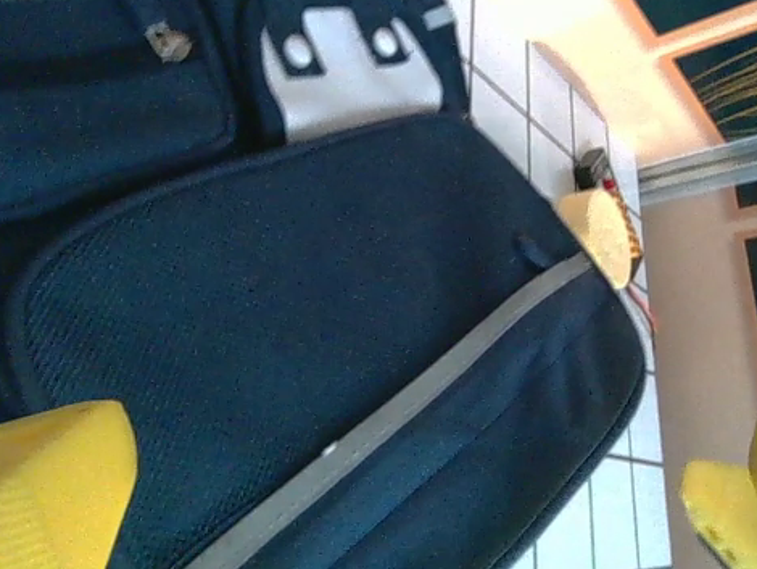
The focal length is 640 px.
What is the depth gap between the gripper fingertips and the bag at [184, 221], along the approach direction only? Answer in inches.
4.2 in
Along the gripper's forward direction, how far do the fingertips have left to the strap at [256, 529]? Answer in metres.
0.049 m
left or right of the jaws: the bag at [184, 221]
left
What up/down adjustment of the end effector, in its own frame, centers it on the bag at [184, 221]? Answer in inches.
down: 0.9 in
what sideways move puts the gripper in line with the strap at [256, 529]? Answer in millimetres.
left: 50 mm
